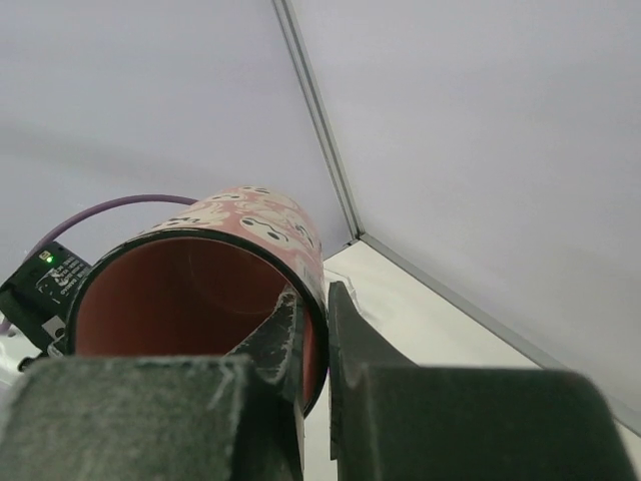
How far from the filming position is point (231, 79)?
789mm

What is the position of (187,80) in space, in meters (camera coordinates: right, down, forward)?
(-0.262, -0.317, 0.755)

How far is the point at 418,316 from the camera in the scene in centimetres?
71.7

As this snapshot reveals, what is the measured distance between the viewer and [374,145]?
0.760 meters

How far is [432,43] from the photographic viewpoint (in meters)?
0.495

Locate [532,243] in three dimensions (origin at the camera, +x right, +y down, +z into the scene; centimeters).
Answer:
(27.2, 0.0, 50.1)

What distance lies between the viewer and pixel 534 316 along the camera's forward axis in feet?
1.857

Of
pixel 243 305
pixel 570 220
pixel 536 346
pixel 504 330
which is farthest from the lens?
pixel 504 330

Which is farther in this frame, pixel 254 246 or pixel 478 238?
pixel 478 238

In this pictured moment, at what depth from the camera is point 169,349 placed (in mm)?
165

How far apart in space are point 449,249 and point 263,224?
607 millimetres

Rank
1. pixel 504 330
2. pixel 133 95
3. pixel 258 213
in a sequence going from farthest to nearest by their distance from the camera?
pixel 133 95 → pixel 504 330 → pixel 258 213

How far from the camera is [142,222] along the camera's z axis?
818 mm

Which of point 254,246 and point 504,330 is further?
point 504,330

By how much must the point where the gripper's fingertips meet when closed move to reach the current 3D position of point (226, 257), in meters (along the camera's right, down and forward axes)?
(-0.047, -0.011, 0.048)

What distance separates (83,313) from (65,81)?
0.722 metres

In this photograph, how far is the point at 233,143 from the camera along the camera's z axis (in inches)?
33.03

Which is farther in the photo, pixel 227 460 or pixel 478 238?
pixel 478 238

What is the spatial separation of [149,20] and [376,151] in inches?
18.71

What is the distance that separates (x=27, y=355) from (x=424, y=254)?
653 millimetres

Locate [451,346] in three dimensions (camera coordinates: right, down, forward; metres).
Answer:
(0.212, 0.169, 0.639)

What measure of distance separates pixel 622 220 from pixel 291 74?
67.5cm

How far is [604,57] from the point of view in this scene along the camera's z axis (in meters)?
0.327

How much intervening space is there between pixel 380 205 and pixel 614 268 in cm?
50.4

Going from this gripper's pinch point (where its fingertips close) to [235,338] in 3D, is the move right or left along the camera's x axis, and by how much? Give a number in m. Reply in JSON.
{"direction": "left", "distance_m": 0.040}

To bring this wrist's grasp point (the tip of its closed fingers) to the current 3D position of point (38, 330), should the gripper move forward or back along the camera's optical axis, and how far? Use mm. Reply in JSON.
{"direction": "forward", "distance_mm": 131}

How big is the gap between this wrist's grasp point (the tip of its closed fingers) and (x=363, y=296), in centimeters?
67.2
